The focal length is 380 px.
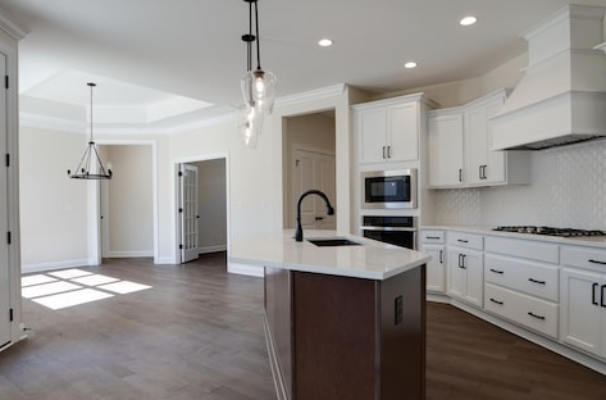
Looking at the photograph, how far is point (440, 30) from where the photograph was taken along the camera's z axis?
3546mm

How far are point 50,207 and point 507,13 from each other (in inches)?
291

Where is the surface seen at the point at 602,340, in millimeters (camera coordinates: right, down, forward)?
(2045, 960, 2531)

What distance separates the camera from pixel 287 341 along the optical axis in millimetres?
1991

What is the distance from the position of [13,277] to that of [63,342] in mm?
693

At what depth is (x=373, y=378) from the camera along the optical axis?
1.59 meters

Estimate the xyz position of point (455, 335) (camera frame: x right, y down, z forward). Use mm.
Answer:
(1372, 1220, 3339)

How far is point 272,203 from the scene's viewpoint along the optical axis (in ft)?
19.1

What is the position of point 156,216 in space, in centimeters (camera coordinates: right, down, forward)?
(-294, 33, 754)

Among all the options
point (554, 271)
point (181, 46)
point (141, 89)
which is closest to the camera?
point (554, 271)

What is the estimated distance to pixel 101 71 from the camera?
4.42 metres

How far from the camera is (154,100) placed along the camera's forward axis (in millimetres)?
6937

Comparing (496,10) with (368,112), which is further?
(368,112)

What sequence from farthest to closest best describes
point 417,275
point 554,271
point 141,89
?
point 141,89
point 554,271
point 417,275

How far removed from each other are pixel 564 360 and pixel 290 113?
4.37m

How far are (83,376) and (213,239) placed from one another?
685 cm

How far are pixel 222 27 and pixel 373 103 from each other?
7.26 ft

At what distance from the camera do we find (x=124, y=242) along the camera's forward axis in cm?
840

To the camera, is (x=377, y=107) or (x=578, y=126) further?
(x=377, y=107)

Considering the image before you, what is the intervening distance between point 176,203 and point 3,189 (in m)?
4.38

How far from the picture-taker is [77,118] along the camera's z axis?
276 inches

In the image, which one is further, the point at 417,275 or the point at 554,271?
the point at 554,271

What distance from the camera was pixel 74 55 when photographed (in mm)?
3971
